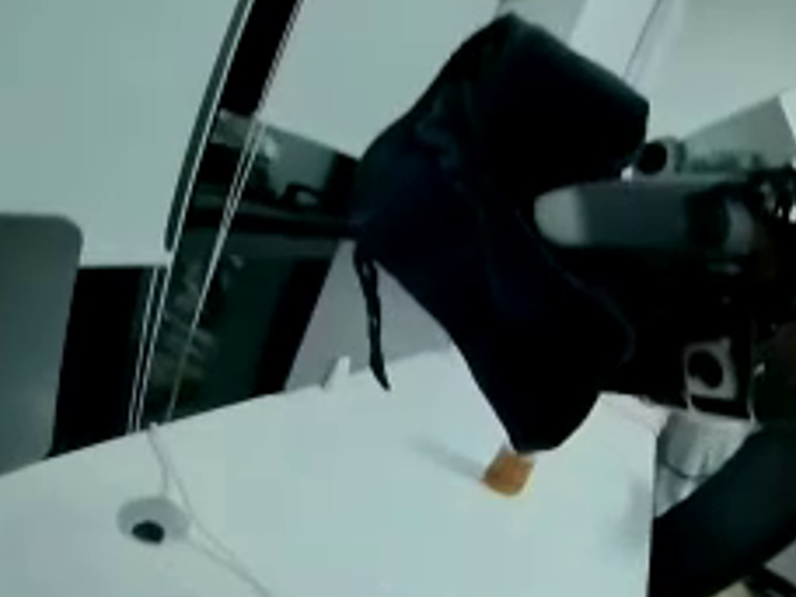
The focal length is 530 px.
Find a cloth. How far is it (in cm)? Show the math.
Position in the image: (500, 263)
Edge pixels: (487, 397), (506, 17)
Apparent span = sqrt((506 - 487)**2 + (397 - 17)**2) = 380 px
Real span ~ 13.3 cm
Distance from the camera = focal length * real span / apparent span = 530 * 13.3 / 380 = 18.6 cm
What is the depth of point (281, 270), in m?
1.088
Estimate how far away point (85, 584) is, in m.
0.358
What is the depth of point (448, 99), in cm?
17.6
